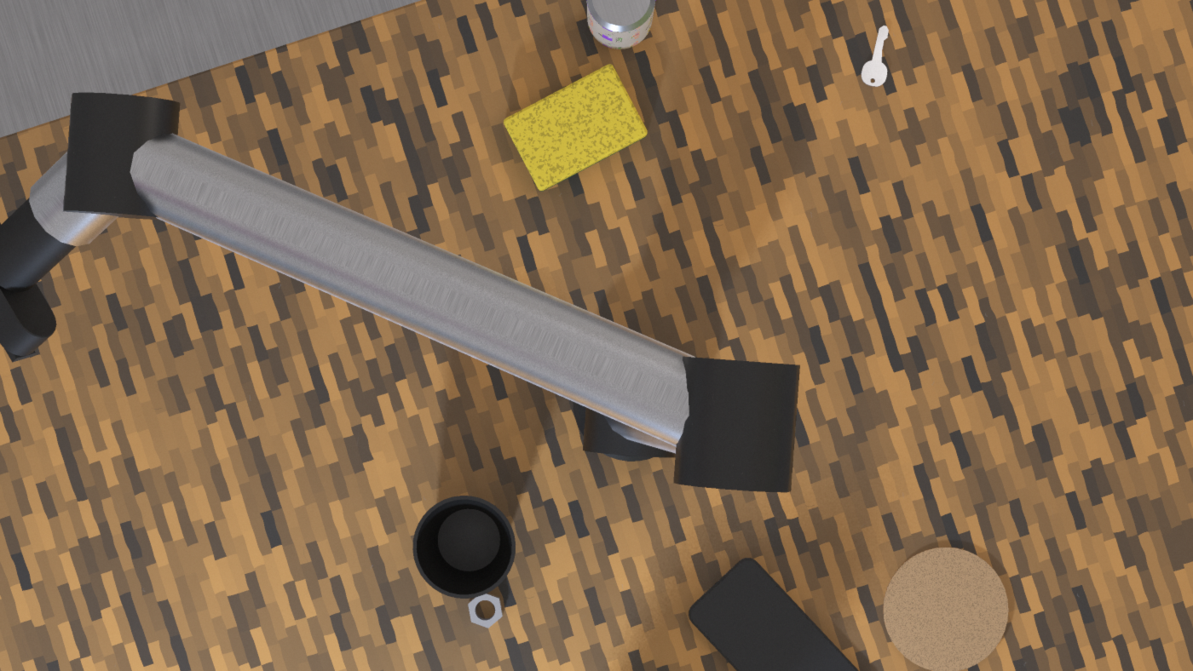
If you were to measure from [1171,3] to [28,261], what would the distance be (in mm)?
957

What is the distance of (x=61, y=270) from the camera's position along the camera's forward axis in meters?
2.301

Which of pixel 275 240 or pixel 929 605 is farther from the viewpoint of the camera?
pixel 929 605

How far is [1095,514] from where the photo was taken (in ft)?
7.546

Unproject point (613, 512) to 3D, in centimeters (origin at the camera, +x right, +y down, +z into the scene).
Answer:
(1.4, 14.4, 230.0)

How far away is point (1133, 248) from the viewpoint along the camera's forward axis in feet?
7.550

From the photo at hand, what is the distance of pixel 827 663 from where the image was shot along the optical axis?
2.291 meters

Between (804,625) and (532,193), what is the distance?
0.416 meters

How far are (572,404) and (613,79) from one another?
266mm

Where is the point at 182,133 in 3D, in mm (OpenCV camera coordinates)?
(-337, -165, 2302)

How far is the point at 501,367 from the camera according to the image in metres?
1.798

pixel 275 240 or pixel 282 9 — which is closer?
pixel 275 240

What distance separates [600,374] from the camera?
5.766 feet

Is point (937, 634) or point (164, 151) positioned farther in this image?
point (937, 634)

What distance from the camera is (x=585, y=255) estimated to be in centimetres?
230.1

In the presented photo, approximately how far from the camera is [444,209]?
7.551ft

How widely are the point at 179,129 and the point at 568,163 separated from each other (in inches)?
12.61
